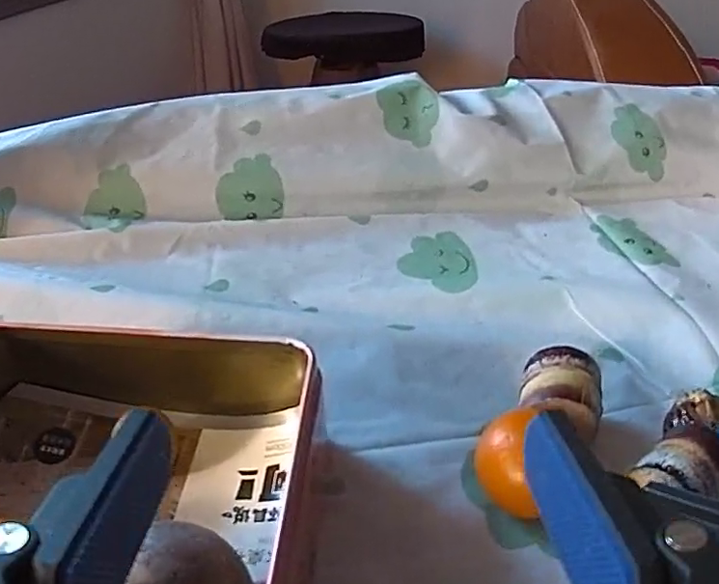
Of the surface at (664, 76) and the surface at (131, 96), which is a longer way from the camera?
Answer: The surface at (131, 96)
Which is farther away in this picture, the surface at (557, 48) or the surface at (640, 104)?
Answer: The surface at (557, 48)
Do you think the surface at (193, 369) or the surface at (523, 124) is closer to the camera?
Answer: The surface at (193, 369)
